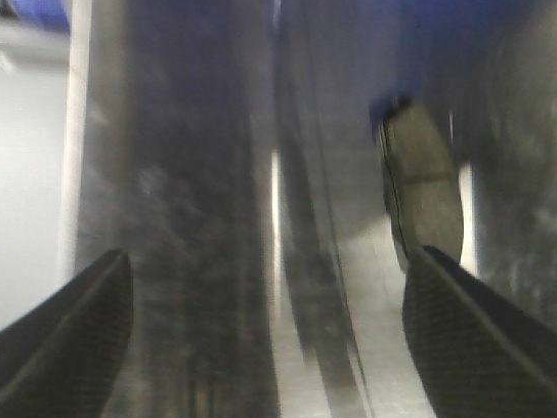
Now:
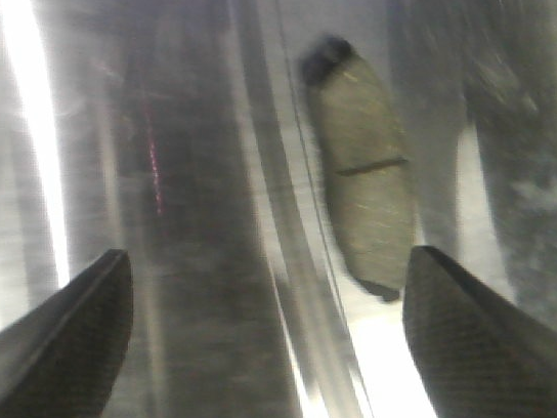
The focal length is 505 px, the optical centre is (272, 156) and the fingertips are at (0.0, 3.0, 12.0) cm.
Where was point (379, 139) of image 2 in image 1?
[434, 160]
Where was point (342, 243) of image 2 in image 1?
[407, 229]
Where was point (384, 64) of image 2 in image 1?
[434, 113]
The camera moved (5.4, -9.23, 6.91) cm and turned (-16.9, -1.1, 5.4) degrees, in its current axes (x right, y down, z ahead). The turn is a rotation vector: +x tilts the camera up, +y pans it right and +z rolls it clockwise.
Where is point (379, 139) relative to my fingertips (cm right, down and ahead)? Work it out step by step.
Same point in image 1: (434, 160)
Lens distortion: small
With the camera's turn undone = (434, 160) rotated by (16.9, 1.1, -5.4) degrees = (445, -10)
Disparity in y = -10 - 139 = -149 px
Pixels from centre = -10 - 156 = -166 px
Depth = (focal length * move down - pixels from centre * move ahead) / disparity = (505 * (-9.23) - (-166) * 6.91) / (-149) = (-4661.15 - (-1147.06)) / (-149) = -3514.09 / (-149) = 23.6 cm
Right of the camera = (x - centre x) * depth / focal length = (379 - 272) * 23.6 / 505 = 5.0 cm
Down from the camera = (y - centre y) * depth / focal length = (139 - 156) * 23.6 / 505 = -0.8 cm
From the fingertips = (right, down, depth) - fingertips = (5.0, -0.8, 23.6) - (0.0, 3.0, 12.0) = (5.0, -3.8, 11.6) cm
Is that point where the fingertips would close? no
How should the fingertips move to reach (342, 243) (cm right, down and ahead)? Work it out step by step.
Same point in image 1: (407, 229)
Lens distortion: small
With the camera's turn undone = (407, 229) rotated by (16.9, 1.1, -5.4) degrees = (417, 65)
Disparity in y = 65 - 243 = -178 px
Pixels from centre = 65 - 156 = -91 px
Depth = (focal length * move down - pixels from centre * move ahead) / disparity = (505 * (-9.23) - (-91) * 6.91) / (-178) = (-4661.15 - (-628.81)) / (-178) = -4032.34 / (-178) = 22.7 cm
Right of the camera = (x - centre x) * depth / focal length = (342 - 272) * 22.7 / 505 = 3.1 cm
Down from the camera = (y - centre y) * depth / focal length = (243 - 156) * 22.7 / 505 = 3.9 cm
From the fingertips = (right, down, depth) - fingertips = (3.1, 3.9, 22.7) - (0.0, 3.0, 12.0) = (3.1, 0.9, 10.7) cm
Is that point where the fingertips would close? no
